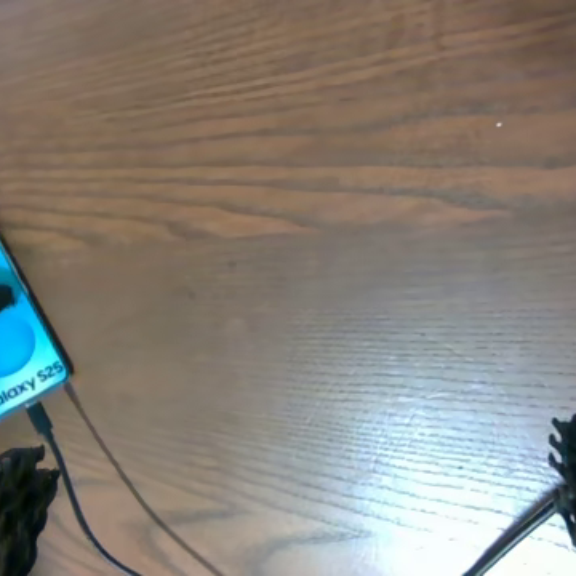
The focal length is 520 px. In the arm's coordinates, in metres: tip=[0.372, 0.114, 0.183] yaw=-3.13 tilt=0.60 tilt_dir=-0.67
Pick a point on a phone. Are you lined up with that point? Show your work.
Phone: at (10, 359)
Going straight down, the gripper lands at: (460, 336)
Gap right in the picture ≈ -0.329 m
Gap up in the picture ≈ -0.043 m
Picture right, in the arm's axes = (cos(yaw), sin(yaw)) = (cos(-3.13), sin(-3.13)) = (-1.000, -0.012)
Picture up, in the arm's axes = (-sin(yaw), cos(yaw)) = (0.012, -1.000)
Move = gap right × picture right + gap up × picture up = -0.329 × (-1.000, -0.012) + (-0.043) × (0.012, -1.000) = (0.328, 0.047) m
New position = tip + move = (0.372, 0.114) + (0.328, 0.047) = (0.700, 0.161) m
Length of the move = √(0.328² + 0.047²) = 0.331 m
Lined up (within 0.02 m)? 0.331 ≥ 0.02, so no
